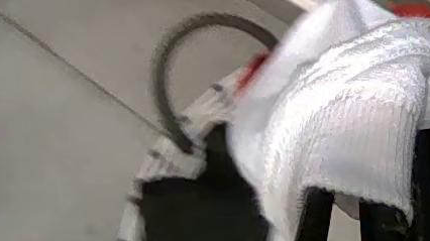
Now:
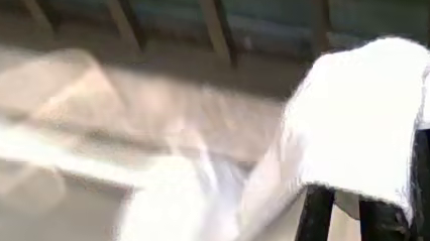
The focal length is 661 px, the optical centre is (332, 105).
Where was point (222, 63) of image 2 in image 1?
out of view
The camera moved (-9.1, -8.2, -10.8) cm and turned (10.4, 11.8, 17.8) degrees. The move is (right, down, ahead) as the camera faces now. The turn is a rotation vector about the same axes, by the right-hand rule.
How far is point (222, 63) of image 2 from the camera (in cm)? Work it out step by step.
In image 1: out of view, so can't triangulate
Estimated depth ≈ 82.4 cm
